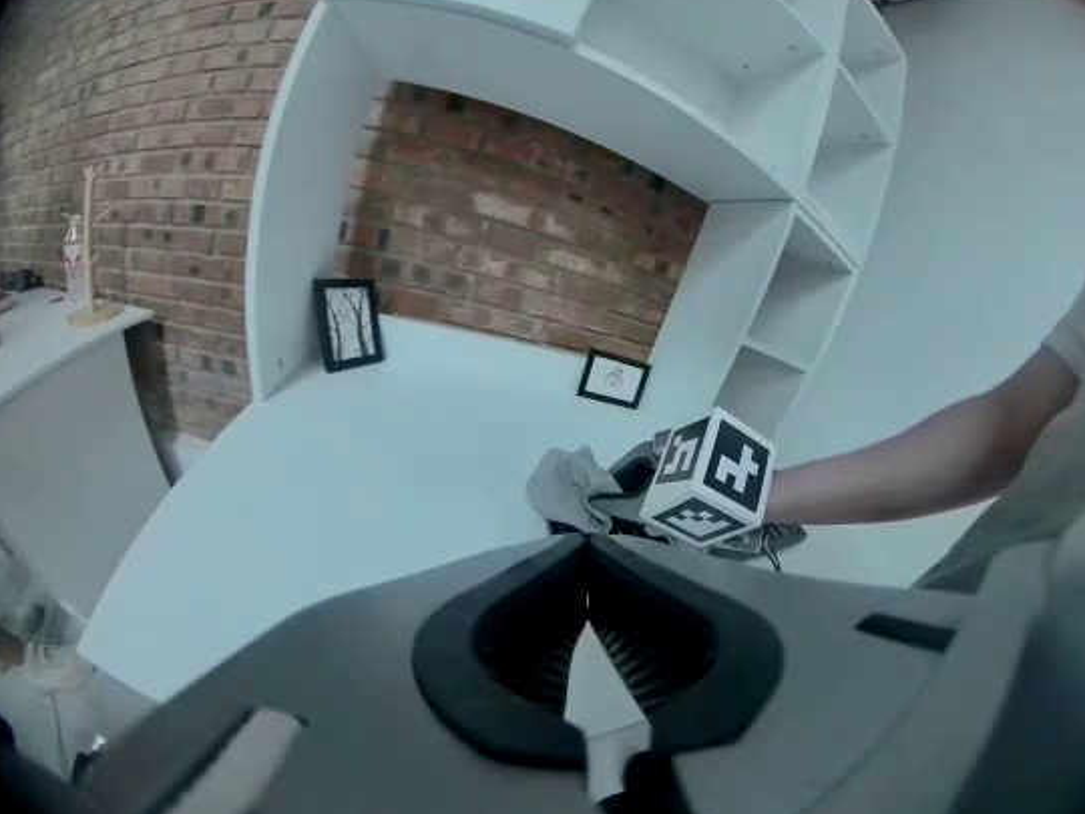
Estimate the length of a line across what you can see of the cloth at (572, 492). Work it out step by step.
Real span ≈ 8.7 cm
Edges: (563, 520), (588, 448)
Span in pixels = √((588 − 563)² + (520 − 448)²) = 76 px
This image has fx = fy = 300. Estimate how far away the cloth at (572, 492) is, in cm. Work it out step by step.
Depth = focal length × real span ÷ span in pixels = 300 × 8.7 ÷ 76 = 34.3 cm
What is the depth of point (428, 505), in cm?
28.9
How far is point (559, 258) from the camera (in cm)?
64.0
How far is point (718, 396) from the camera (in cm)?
84.5
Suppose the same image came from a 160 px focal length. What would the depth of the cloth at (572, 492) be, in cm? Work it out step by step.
Depth = focal length × real span ÷ span in pixels = 160 × 8.7 ÷ 76 = 18.3 cm
